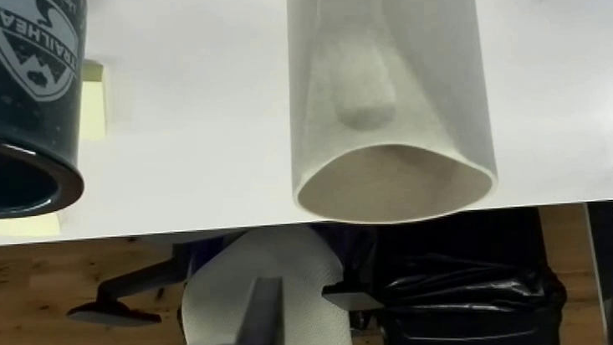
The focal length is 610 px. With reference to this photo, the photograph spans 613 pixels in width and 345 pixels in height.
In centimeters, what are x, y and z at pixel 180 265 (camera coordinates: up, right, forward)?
(-24.5, -32.9, 160.3)

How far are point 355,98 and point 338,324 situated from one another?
4.392 ft

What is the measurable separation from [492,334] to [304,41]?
1553 millimetres

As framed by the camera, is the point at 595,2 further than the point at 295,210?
No

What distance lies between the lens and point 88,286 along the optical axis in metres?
2.295

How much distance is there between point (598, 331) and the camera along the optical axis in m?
1.842

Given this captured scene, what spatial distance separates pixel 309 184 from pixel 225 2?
95mm

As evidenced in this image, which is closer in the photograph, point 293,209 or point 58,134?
point 58,134

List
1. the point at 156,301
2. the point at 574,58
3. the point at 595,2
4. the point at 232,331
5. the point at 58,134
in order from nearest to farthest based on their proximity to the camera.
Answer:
the point at 58,134, the point at 595,2, the point at 574,58, the point at 232,331, the point at 156,301

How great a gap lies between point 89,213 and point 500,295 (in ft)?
4.268

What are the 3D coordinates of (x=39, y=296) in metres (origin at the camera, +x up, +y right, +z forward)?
(-0.464, -0.996, 2.314)

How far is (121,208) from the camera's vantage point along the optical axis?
581 mm

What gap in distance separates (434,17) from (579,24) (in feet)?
0.463

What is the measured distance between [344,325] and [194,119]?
46.05 inches

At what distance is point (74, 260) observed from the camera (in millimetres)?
2341

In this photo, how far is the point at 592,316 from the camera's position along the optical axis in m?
1.860

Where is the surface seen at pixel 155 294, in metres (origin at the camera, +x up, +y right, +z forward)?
(-0.436, -0.539, 2.188)

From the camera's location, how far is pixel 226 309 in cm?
153.4

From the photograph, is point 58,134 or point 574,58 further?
point 574,58

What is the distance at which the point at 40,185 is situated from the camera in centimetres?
26.4

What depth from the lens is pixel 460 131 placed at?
20.3cm

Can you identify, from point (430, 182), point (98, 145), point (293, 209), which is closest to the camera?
point (430, 182)

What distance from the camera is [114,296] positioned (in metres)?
1.476
